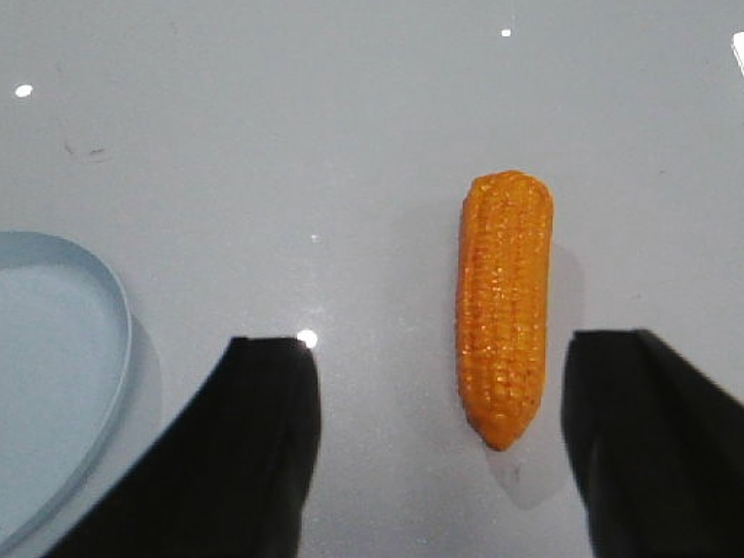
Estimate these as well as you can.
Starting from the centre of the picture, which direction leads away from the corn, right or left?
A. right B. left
B. left

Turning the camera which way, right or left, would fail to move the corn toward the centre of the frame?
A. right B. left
B. left

